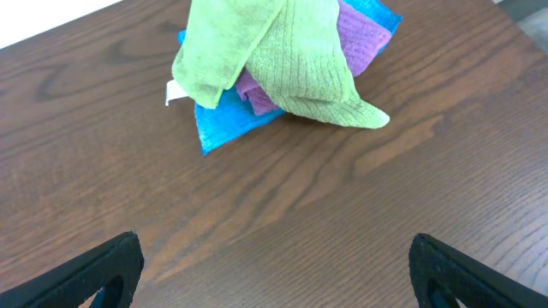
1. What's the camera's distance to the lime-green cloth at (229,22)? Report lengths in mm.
258
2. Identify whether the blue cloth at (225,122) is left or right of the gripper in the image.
left
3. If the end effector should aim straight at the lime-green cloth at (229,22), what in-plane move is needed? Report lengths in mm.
left: 41, up: 74
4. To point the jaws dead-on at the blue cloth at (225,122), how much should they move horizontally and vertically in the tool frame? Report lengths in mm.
left: 49, down: 21
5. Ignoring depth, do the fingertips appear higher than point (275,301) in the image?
yes
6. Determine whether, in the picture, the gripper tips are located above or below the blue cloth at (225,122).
below
